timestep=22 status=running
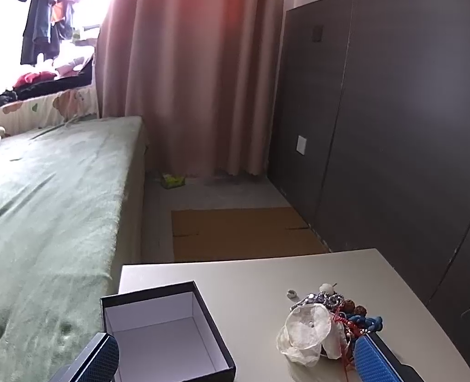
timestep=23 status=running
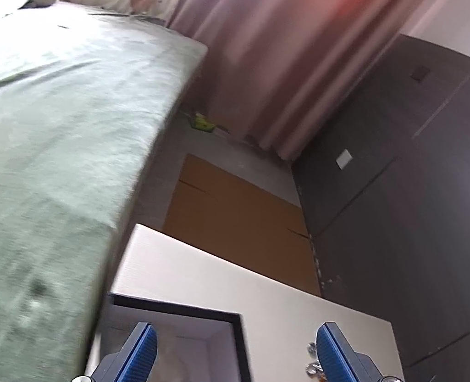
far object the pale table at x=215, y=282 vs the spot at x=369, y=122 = spot at x=369, y=122
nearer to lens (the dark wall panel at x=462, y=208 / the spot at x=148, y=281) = spot at x=148, y=281
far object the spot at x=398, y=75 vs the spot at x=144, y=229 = spot at x=398, y=75
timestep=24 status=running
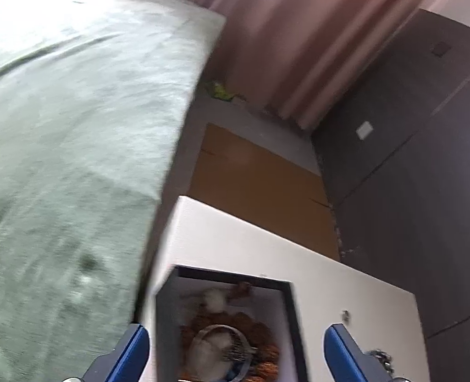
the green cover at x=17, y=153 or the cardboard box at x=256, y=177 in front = green cover
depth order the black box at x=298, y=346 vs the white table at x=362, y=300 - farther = white table
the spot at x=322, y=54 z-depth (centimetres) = 137.3
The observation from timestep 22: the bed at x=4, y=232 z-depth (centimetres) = 44.0
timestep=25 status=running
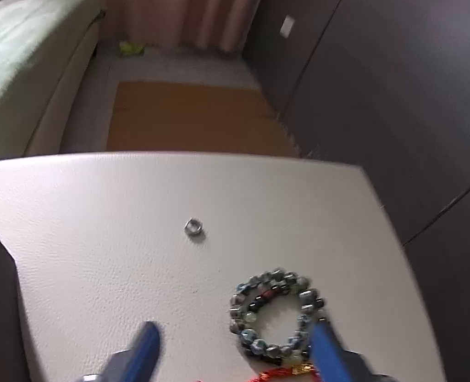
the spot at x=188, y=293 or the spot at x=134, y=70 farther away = spot at x=134, y=70
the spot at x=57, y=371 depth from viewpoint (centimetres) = 11.6
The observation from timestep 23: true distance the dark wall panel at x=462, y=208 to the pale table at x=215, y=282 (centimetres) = 81.3
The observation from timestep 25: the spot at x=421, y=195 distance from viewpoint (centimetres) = 55.5
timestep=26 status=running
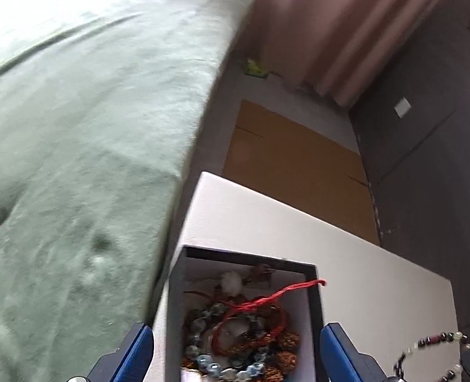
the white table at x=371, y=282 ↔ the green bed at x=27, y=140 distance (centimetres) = 43.1
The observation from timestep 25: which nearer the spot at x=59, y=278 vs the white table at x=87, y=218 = spot at x=59, y=278
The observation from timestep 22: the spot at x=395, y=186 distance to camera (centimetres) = 83.2
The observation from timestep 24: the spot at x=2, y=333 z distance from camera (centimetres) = 13.5
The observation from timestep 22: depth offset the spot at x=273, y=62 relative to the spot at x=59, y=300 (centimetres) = 129.8
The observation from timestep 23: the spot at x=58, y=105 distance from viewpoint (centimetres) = 39.3
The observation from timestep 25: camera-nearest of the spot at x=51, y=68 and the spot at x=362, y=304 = spot at x=362, y=304
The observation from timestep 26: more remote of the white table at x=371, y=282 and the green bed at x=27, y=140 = white table
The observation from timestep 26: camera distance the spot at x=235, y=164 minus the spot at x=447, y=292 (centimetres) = 65.3
